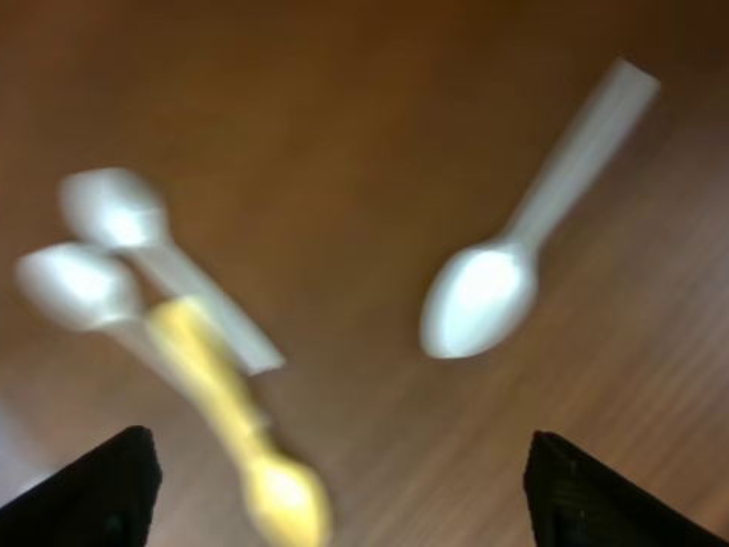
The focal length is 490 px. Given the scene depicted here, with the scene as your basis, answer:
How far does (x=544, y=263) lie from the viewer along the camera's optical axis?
25.3 centimetres

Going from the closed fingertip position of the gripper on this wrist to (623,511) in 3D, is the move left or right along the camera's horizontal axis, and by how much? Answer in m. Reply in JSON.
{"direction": "right", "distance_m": 0.039}

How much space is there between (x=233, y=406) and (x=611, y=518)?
0.795 ft

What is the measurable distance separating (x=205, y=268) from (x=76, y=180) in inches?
4.16

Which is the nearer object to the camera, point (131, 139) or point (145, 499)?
point (145, 499)

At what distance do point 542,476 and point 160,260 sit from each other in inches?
10.09

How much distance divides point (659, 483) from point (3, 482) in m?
0.382

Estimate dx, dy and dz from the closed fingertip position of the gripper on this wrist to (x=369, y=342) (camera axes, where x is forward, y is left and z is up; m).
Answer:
(0.172, -0.007, -0.003)

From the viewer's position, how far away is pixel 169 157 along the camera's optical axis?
0.290 metres

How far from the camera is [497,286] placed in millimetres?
256

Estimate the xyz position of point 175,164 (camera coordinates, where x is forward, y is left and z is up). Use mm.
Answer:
(289, 113, 65)

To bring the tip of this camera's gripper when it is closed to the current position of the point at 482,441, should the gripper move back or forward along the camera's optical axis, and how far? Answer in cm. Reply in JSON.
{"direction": "forward", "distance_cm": 16.2}

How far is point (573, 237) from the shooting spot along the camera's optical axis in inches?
9.87

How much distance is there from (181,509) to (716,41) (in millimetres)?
375

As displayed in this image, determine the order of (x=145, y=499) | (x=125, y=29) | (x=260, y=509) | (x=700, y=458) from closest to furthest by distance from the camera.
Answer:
1. (x=145, y=499)
2. (x=700, y=458)
3. (x=260, y=509)
4. (x=125, y=29)

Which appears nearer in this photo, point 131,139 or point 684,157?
point 684,157

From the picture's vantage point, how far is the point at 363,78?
27.0cm

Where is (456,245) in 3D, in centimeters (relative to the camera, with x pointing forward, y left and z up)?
(26.0, -4.8, 1.5)

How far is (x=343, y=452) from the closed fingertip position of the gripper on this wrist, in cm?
18.5

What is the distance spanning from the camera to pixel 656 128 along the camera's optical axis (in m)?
0.245

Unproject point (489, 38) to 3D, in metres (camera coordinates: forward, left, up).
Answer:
(0.259, -0.065, 0.123)

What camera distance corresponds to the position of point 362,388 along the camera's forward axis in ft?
0.877

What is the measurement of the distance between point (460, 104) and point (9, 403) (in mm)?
333

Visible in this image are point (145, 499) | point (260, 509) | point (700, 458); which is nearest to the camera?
point (145, 499)

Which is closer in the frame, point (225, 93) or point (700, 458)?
point (700, 458)

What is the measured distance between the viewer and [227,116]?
0.931 feet

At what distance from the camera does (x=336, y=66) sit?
0.896ft
